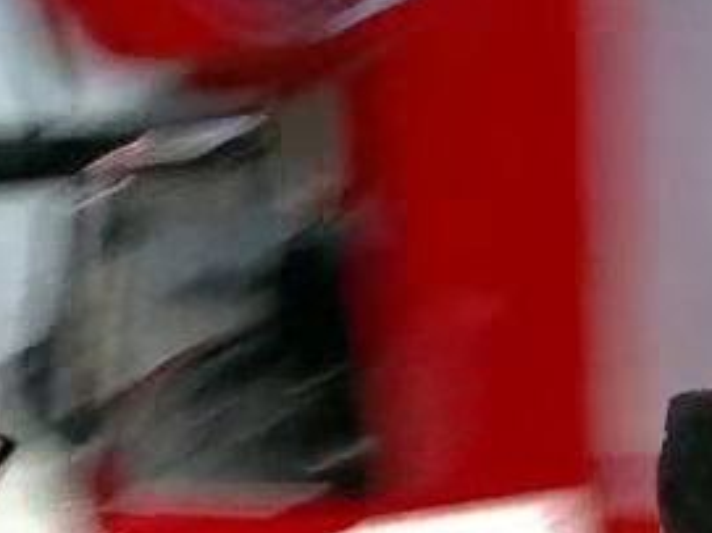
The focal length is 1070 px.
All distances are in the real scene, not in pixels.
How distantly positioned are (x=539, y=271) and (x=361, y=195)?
0.177ft

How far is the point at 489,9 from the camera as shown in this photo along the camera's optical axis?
0.921 ft

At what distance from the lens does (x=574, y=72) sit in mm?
282

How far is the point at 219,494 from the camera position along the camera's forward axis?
354mm

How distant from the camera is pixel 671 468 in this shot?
10.2 centimetres

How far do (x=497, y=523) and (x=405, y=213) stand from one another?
9.4 cm

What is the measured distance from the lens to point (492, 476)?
31.6cm

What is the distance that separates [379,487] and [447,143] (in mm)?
111

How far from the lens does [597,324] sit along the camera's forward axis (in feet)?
0.98

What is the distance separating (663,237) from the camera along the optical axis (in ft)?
0.96

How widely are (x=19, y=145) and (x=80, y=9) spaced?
0.12 metres

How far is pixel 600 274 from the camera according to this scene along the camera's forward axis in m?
0.30

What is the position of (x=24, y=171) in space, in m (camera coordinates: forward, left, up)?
(0.413, 0.131, 0.037)

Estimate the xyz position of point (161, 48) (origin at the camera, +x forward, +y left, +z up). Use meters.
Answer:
(0.302, 0.056, 0.062)

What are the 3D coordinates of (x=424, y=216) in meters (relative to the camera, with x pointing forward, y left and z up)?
(0.301, -0.018, 0.013)

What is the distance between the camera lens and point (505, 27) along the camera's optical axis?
28.2 centimetres

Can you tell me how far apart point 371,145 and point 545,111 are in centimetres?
4.7
